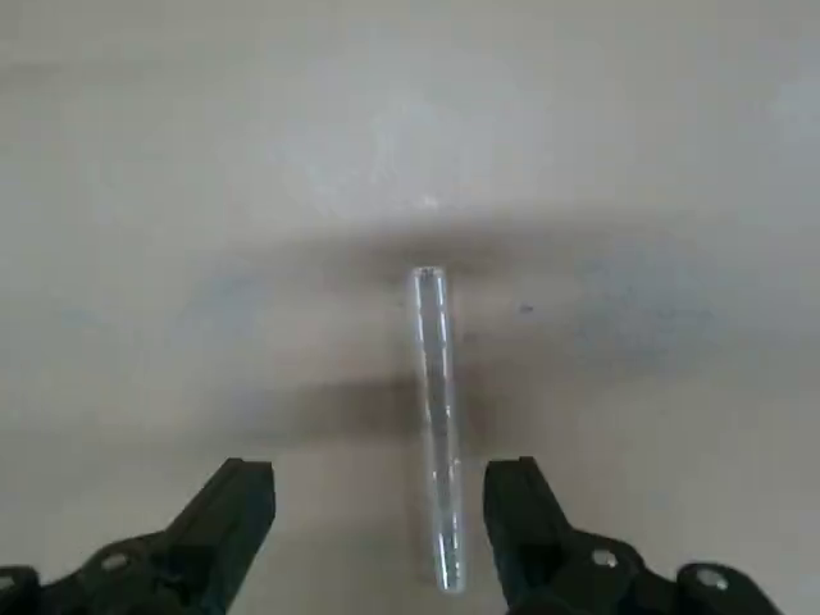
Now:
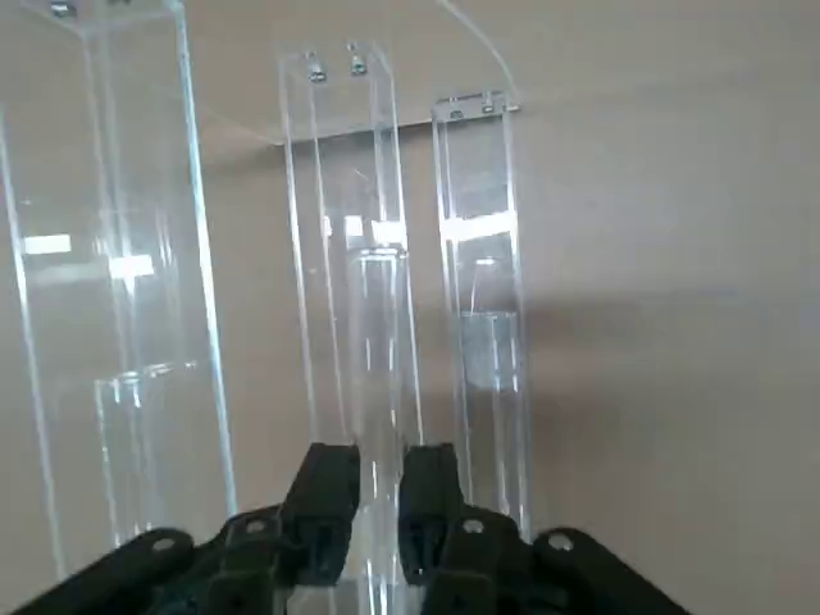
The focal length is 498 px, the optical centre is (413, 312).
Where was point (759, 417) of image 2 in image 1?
[137, 447]
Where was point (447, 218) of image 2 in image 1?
out of view
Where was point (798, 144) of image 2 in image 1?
[119, 151]
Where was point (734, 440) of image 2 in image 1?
[118, 472]
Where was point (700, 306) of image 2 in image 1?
[56, 334]
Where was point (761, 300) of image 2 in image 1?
[115, 325]
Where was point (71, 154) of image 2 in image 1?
out of view
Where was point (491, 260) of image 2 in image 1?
out of view
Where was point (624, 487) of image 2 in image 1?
[21, 530]
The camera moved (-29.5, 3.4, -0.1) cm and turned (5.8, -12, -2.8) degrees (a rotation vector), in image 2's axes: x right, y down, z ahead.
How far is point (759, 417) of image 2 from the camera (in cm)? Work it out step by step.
In image 1: (137, 447)
Lens distortion: small
With the camera's turn undone = (137, 447) rotated by (-5.8, 12, 2.8) degrees = (248, 478)
Parallax in x = 248 - 759 = -511 px
Pixels from centre = 248 - 413 = -165 px
Depth = (focal length * move right - pixels from centre * move ahead) / parallax = (498 * (-29.5) - (-165) * (-0.1)) / (-511) = (-14691 - 16.5) / (-511) = -14707.5 / (-511) = 28.8 cm
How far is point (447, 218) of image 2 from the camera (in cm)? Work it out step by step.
In image 1: out of view, so can't triangulate
Depth by eye: about 31.4 cm
